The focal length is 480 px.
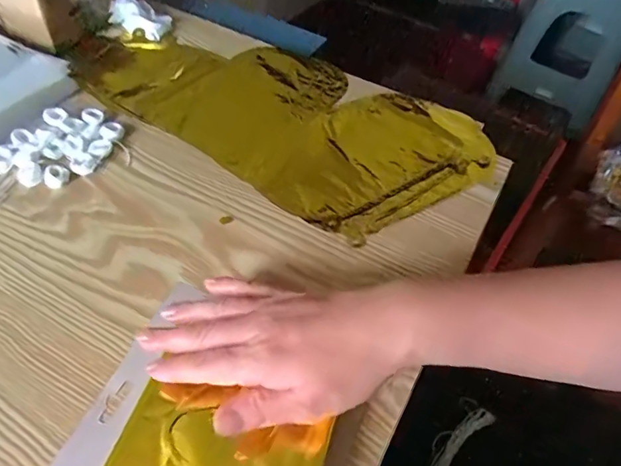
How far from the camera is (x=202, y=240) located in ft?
1.33

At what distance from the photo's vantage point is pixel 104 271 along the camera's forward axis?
0.38 meters

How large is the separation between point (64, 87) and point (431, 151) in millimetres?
381

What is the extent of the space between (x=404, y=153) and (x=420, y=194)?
54mm

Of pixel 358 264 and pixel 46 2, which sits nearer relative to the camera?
pixel 358 264

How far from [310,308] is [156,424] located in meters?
0.12

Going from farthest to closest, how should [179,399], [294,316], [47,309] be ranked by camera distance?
[47,309] → [179,399] → [294,316]

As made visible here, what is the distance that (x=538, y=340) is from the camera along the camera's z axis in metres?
0.29

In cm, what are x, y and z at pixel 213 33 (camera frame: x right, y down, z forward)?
(-12.3, -25.2, 61.3)

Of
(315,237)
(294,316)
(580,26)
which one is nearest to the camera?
(294,316)

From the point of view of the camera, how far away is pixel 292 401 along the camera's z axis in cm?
27.0

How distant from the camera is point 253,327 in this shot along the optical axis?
29.0 centimetres

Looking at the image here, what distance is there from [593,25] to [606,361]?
1796mm

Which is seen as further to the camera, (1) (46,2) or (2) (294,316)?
(1) (46,2)

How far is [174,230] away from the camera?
41.0 cm

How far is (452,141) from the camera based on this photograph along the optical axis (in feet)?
1.61

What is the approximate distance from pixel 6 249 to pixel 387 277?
0.31 m

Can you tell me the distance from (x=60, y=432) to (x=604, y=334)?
338 millimetres

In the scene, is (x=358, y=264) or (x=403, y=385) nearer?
(x=403, y=385)

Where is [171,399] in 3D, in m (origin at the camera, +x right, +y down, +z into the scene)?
(-0.090, 0.108, 0.314)

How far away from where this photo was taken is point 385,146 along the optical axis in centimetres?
48.1

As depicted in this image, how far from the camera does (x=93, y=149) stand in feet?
1.50

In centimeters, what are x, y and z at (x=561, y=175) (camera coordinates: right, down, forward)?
(44.2, -10.1, 85.2)
